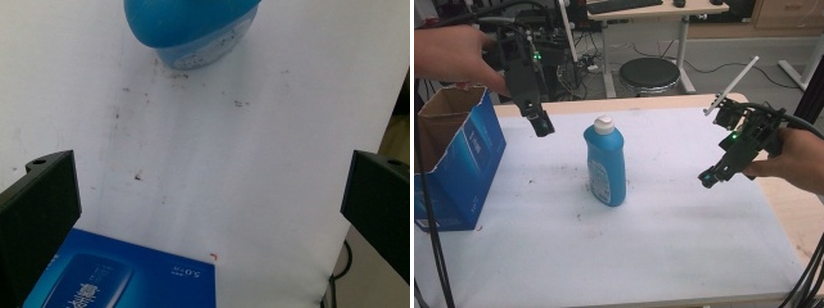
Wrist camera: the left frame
The image puts the blue bottle seen at (190, 28) at a depth of 0.147 metres.
Point (99, 158) appears at a camera distance of 0.323 metres.
In the real scene, the blue bottle seen at (190, 28) and point (190, 32) are separated by 0.002 metres, point to point.
